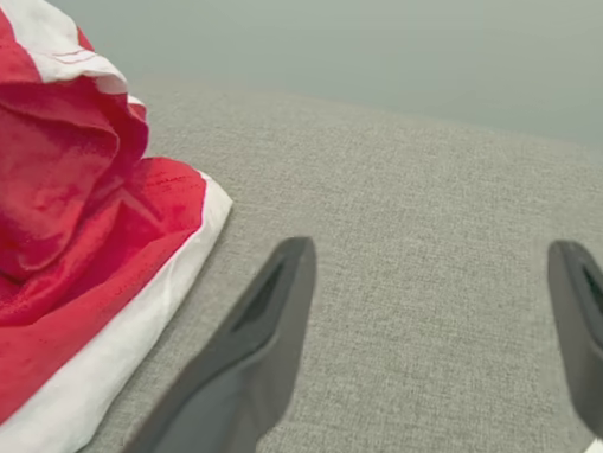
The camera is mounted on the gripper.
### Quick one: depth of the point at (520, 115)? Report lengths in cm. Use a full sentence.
Measured from the camera, the point at (520, 115) is 69.3 centimeters away.

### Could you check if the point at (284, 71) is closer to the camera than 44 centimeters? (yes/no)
no

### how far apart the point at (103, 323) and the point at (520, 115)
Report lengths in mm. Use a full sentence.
The direct distance between the point at (103, 323) and the point at (520, 115) works out to 610 millimeters.

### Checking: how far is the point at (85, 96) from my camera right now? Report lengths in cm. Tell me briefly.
The depth of the point at (85, 96) is 23.8 centimeters.

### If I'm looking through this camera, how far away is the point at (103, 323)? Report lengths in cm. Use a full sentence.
The estimated depth of the point at (103, 323) from the camera is 22.1 centimeters.

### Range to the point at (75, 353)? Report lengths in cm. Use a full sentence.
In this image, the depth of the point at (75, 353) is roughly 21.2 centimeters.

